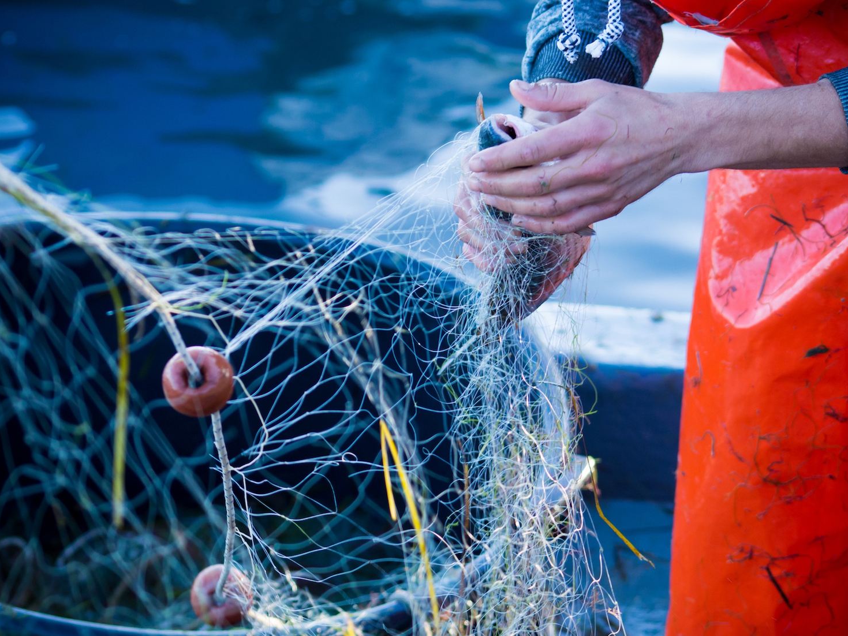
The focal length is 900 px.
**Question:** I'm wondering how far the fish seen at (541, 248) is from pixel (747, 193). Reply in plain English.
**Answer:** About 0.225 metres apart.

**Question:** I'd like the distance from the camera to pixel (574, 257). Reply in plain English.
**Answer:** About 0.858 metres from the camera.

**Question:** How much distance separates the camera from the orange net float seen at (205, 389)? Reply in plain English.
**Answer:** Its depth is about 0.708 metres.

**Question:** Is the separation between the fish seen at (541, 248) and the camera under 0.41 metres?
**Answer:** No.

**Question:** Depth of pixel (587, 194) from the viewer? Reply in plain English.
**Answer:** About 0.674 metres from the camera.

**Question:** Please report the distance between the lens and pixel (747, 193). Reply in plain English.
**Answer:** Roughly 0.883 metres from the viewpoint.

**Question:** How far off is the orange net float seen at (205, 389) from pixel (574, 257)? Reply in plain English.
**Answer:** I get 0.359 metres.

